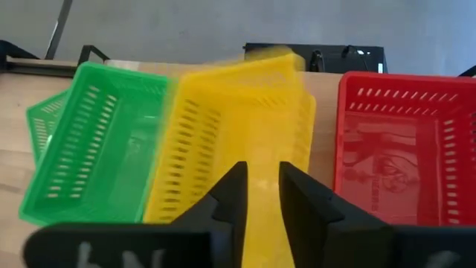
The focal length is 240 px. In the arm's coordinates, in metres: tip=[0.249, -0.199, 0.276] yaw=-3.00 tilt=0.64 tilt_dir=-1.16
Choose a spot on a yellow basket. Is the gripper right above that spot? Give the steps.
Yellow basket: at (242, 117)
Spot straight below the gripper: (275, 185)
Offset right in the image ≈ -0.028 m
Offset up in the image ≈ 0.063 m
Image right, in the arm's axes = (cos(yaw), sin(yaw)) = (cos(-3.00), sin(-3.00)) = (-0.990, -0.141)
Image up, in the arm's axes = (-sin(yaw), cos(yaw)) = (0.141, -0.990)
Move = offset right × image right + offset up × image up = -0.028 × (-0.990, -0.141) + 0.063 × (0.141, -0.990) = (0.037, -0.058) m
Goal = tip + move = (0.249, -0.199) + (0.037, -0.058) = (0.286, -0.257) m
Length of the move = √(0.037² + (-0.058)²) = 0.069 m
Lined up (within 0.02 m)? 0.069 ≥ 0.02, so no
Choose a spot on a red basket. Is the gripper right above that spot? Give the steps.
Red basket: at (405, 141)
Spot straight below the gripper: (275, 185)
Offset right in the image ≈ 0.129 m
Offset up in the image ≈ 0.042 m
Image right, in the arm's axes = (cos(yaw), sin(yaw)) = (cos(-3.00), sin(-3.00)) = (-0.990, -0.141)
Image up, in the arm's axes = (-sin(yaw), cos(yaw)) = (0.141, -0.990)
Move = offset right × image right + offset up × image up = 0.129 × (-0.990, -0.141) + 0.042 × (0.141, -0.990) = (-0.122, -0.060) m
Goal = tip + move = (0.249, -0.199) + (-0.122, -0.060) = (0.127, -0.259) m
Length of the move = √((-0.122)² + (-0.060)²) = 0.136 m
Lined up (within 0.02 m)? 0.136 ≥ 0.02, so no
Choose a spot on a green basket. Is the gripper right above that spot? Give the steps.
Green basket: at (88, 187)
Spot straight below the gripper: (275, 185)
Offset right in the image ≈ -0.198 m
Offset up in the image ≈ -0.003 m
Image right, in the arm's axes = (cos(yaw), sin(yaw)) = (cos(-3.00), sin(-3.00)) = (-0.990, -0.141)
Image up, in the arm's axes = (-sin(yaw), cos(yaw)) = (0.141, -0.990)
Move = offset right × image right + offset up × image up = -0.198 × (-0.990, -0.141) + (-0.003) × (0.141, -0.990) = (0.196, 0.031) m
Goal = tip + move = (0.249, -0.199) + (0.196, 0.031) = (0.445, -0.168) m
Length of the move = √(0.196² + 0.031²) = 0.198 m
Lined up (within 0.02 m)? 0.198 ≥ 0.02, so no
